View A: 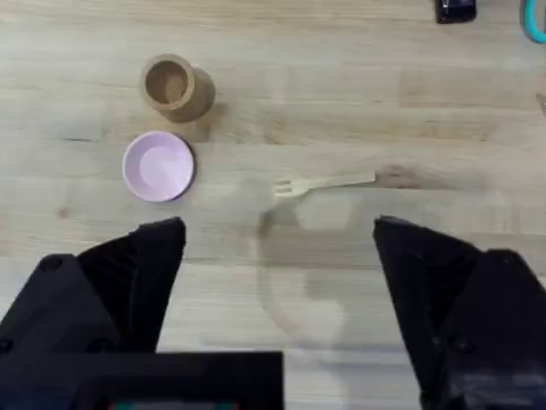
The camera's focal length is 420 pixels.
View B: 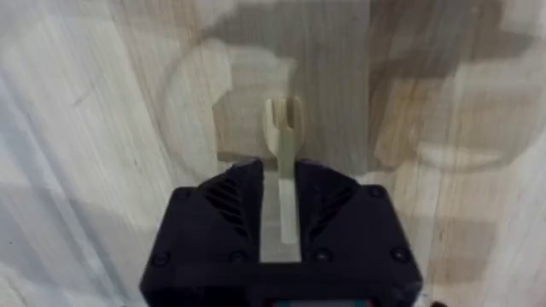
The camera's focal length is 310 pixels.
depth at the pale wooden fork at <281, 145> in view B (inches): 8.1
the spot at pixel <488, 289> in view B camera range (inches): 9.5
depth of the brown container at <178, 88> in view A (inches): 17.2
